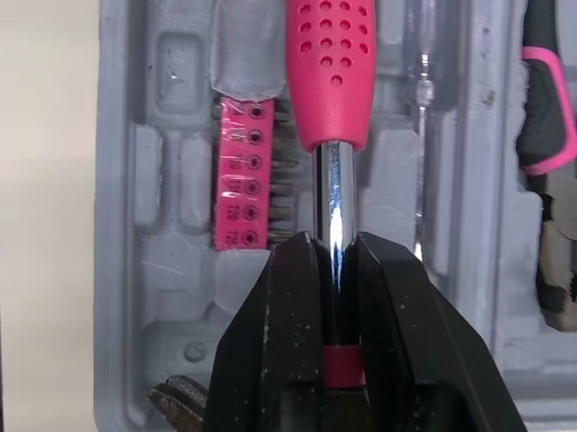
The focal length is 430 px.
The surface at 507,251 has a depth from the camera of 14.8 cm.
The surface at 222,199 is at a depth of 13.4 cm.
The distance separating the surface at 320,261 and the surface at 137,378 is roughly 8.1 cm.
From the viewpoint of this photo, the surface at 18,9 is 13.9 cm away.
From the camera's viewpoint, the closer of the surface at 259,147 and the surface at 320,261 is the surface at 320,261.
